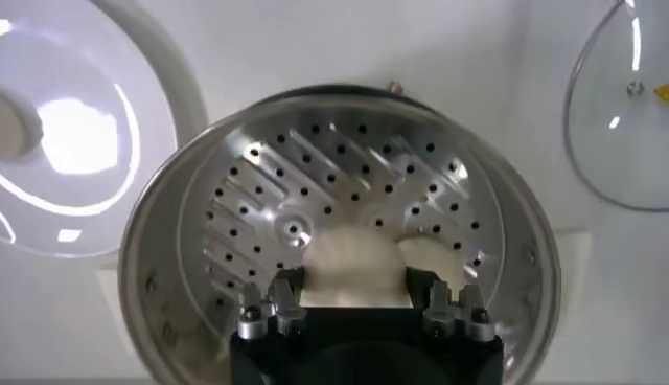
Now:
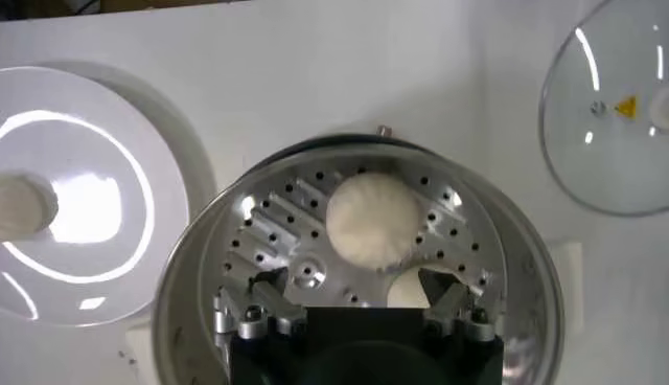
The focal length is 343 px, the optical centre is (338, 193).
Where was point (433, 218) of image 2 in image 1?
[434, 189]
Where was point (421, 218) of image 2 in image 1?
[422, 187]
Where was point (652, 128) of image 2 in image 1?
out of view
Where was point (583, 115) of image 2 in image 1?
[617, 95]
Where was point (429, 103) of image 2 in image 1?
[448, 62]
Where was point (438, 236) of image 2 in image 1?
[437, 210]
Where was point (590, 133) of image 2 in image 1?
[616, 118]
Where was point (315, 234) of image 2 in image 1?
[304, 192]
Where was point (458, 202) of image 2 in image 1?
[464, 175]
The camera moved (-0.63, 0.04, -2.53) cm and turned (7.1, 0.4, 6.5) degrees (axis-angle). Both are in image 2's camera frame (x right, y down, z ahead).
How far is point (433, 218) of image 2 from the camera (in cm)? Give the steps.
In image 1: (434, 189)
Lens distortion: small
Corrected for the turn = (434, 189) rotated by (-7.1, -0.4, -6.5) degrees = (433, 221)
Parallax in y = 221 - 218 = 3 px, too small to triangulate
Depth by eye ≈ 30.1 cm
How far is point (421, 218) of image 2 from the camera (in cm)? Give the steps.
In image 1: (422, 187)
Lens distortion: small
Corrected for the turn = (422, 187) rotated by (-7.1, -0.4, -6.5) degrees = (421, 220)
Parallax in y = 220 - 218 = 2 px, too small to triangulate
Depth by eye ≈ 30.0 cm
